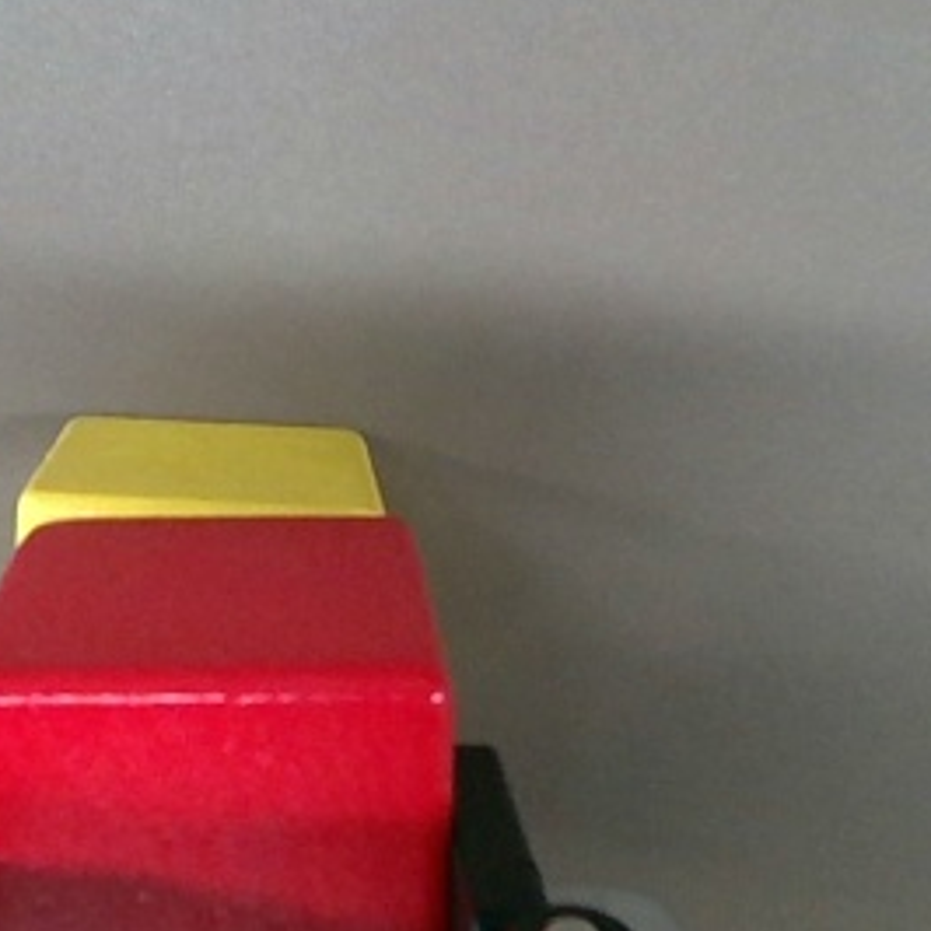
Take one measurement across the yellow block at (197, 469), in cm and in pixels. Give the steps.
Real span ≈ 5.4 cm
Opposite edges: (28, 482), (370, 456)
Apparent span = √((370 - 28)² + (482 - 456)²) = 343 px
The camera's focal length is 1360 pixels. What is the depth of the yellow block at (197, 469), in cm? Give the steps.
Depth = focal length × real span / apparent span = 1360 × 5.4 / 343 = 21.4 cm
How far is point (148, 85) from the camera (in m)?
0.220
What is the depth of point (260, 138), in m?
0.222
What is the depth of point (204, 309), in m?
0.225
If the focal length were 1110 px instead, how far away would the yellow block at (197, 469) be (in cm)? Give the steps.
Depth = focal length × real span / apparent span = 1110 × 5.4 / 343 = 17.5 cm
